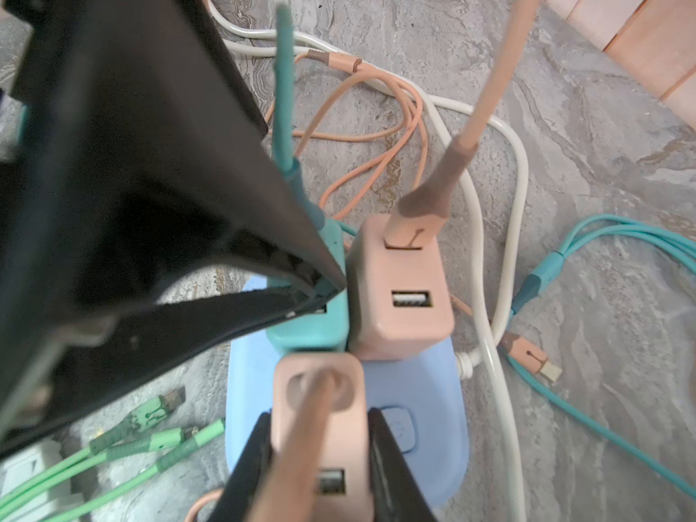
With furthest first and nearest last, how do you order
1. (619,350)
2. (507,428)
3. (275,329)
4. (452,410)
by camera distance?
(619,350) > (507,428) > (452,410) > (275,329)

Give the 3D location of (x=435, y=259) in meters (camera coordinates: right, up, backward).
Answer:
(0.027, 0.001, -0.100)

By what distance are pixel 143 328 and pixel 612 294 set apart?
23.2 cm

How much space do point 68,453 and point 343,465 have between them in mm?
148

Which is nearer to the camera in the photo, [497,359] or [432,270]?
[432,270]

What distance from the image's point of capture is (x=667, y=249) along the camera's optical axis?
0.203 m

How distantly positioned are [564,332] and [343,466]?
15.7cm

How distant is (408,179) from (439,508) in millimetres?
169

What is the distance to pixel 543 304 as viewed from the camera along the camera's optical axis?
0.604 ft

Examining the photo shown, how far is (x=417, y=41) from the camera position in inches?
10.65

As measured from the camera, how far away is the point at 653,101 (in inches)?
10.22

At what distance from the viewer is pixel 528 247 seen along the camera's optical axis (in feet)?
0.649

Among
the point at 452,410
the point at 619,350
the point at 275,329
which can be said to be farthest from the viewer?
the point at 619,350

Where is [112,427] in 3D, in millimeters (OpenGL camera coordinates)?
(-110, -73, -128)

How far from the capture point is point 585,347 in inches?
6.96

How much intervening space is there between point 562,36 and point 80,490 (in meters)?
0.446

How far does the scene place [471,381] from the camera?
16.3cm

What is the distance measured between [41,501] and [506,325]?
0.750 ft

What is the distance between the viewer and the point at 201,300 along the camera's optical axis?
0.066 meters

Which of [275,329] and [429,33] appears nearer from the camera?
[275,329]

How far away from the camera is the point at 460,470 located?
120mm

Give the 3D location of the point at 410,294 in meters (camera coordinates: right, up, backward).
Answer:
(0.018, -0.010, -0.096)
